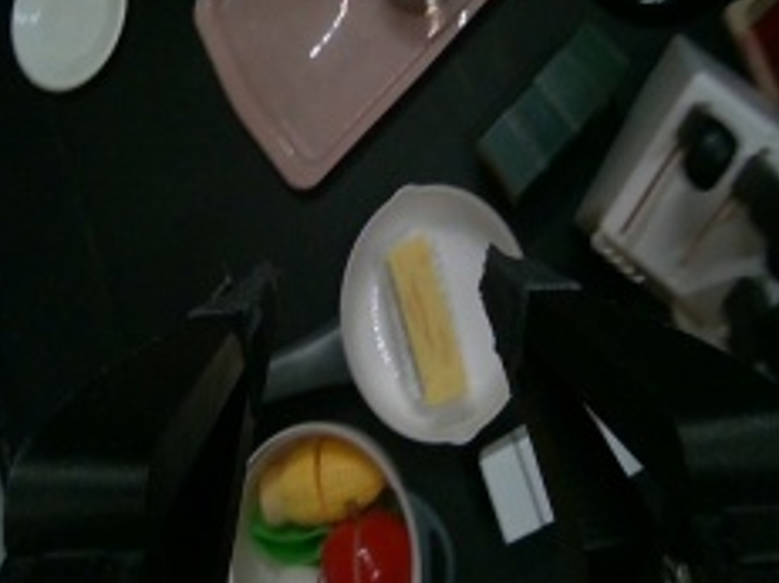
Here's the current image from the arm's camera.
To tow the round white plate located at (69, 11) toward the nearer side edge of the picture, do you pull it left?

Yes.

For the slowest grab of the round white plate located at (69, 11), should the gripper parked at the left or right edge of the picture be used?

Right.

